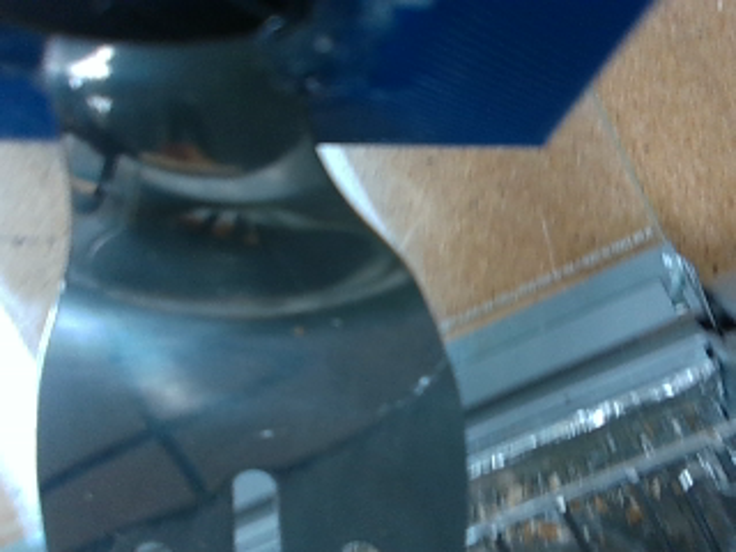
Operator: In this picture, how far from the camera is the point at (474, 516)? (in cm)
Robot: approx. 24.2 cm
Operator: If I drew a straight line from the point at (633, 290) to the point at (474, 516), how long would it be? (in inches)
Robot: approx. 3.7 in
